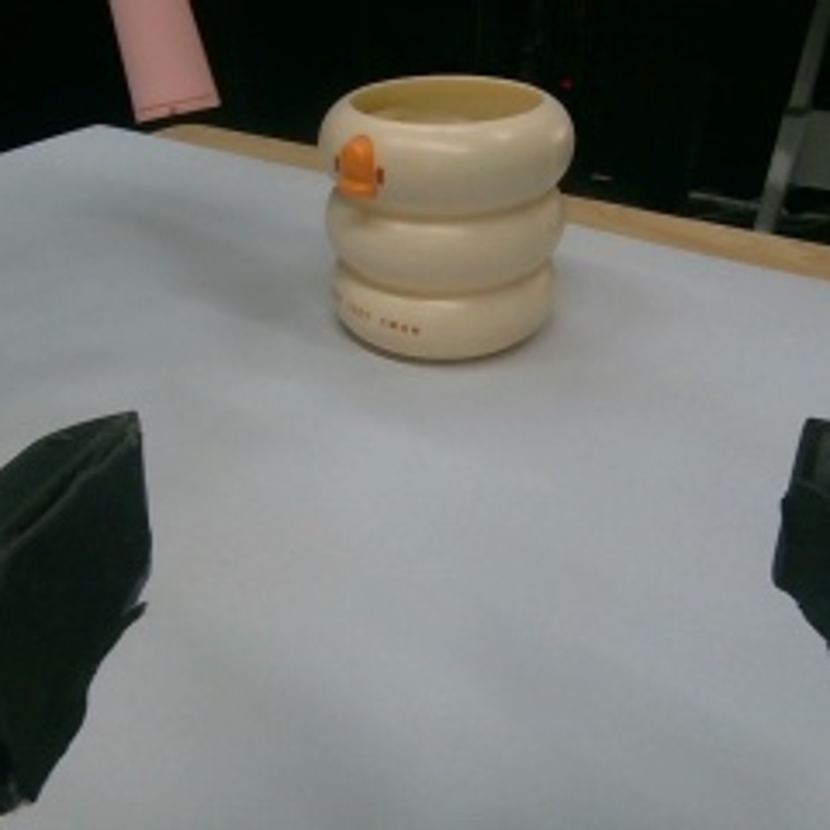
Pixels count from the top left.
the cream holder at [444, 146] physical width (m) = 0.097
